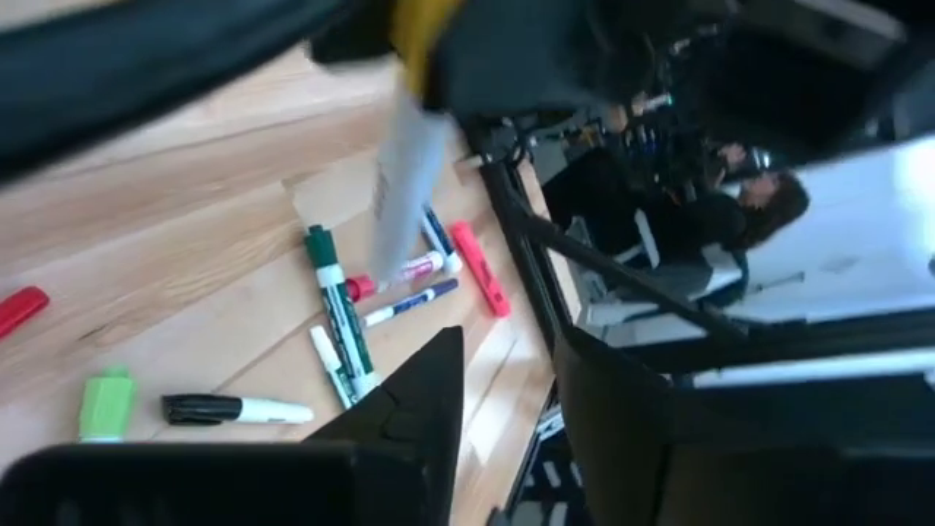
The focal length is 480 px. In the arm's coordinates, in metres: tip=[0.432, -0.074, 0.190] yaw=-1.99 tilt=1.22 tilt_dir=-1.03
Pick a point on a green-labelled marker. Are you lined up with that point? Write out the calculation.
Green-labelled marker: at (108, 387)
Going straight down, the gripper lands at: (123, 433)
Offset right in the image ≈ -0.012 m
Offset up in the image ≈ 0.017 m
Image right, in the arm's axes = (cos(yaw), sin(yaw)) = (cos(-1.99), sin(-1.99)) = (-0.407, -0.913)
Image up, in the arm's axes = (-sin(yaw), cos(yaw)) = (0.913, -0.407)
Move = offset right · image right + offset up · image up = -0.012 · (-0.407, -0.913) + 0.017 · (0.913, -0.407) = (0.020, 0.004) m
Goal = tip + move = (0.432, -0.074) + (0.020, 0.004) = (0.452, -0.070) m
Distance to move = √(0.020² + 0.004²) = 0.02040 m
Lined up (within 0.02 m)? 0.02040 ≥ 0.02, so no
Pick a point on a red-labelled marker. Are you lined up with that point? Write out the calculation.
Red-labelled marker: at (462, 234)
Going straight down, the gripper lands at: (123, 433)
Offset right in the image ≈ 0.240 m
Offset up in the image ≈ 0.235 m
Image right, in the arm's axes = (cos(yaw), sin(yaw)) = (cos(-1.99), sin(-1.99)) = (-0.407, -0.913)
Image up, in the arm's axes = (-sin(yaw), cos(yaw)) = (0.913, -0.407)
Move = offset right · image right + offset up · image up = 0.240 · (-0.407, -0.913) + 0.235 · (0.913, -0.407) = (0.117, -0.315) m
Goal = tip + move = (0.432, -0.074) + (0.117, -0.315) = (0.549, -0.389) m
Distance to move = √(0.117² + (-0.315)²) = 0.336 m
Lined up (within 0.02 m)? 0.336 ≥ 0.02, so no
